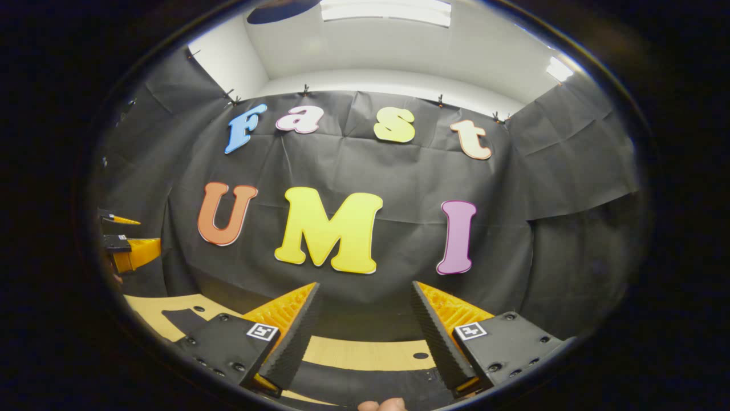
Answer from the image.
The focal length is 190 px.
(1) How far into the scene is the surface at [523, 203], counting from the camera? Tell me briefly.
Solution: Roughly 3.3 feet.
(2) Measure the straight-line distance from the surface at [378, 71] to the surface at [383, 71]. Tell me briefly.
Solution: Just about 0.2 feet.
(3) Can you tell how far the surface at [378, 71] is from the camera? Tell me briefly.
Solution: 6.0 feet, roughly.
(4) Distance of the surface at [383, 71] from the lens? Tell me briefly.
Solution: Approximately 6.0 feet.
